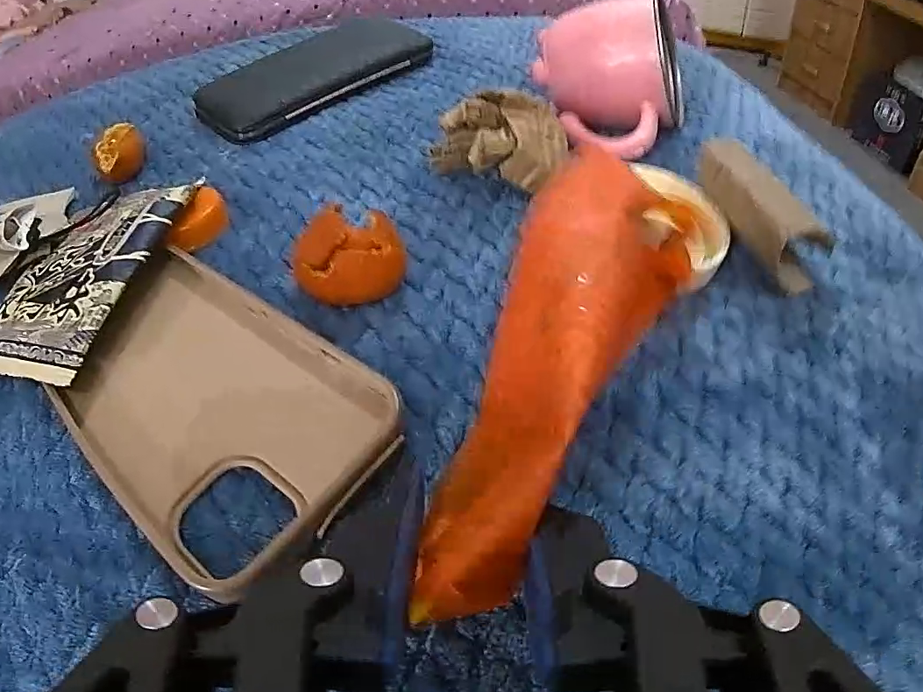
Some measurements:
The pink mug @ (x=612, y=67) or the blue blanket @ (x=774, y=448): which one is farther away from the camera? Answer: the pink mug
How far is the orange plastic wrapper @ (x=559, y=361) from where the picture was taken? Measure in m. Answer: That's 0.109 m.
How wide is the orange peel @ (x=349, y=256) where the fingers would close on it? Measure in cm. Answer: The orange peel @ (x=349, y=256): about 2.6 cm.
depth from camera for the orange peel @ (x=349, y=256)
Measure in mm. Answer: About 163 mm.
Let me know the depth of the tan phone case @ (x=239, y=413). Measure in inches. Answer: Roughly 5.8 in from the viewpoint.
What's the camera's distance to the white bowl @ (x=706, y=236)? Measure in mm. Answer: I'd say 180 mm.
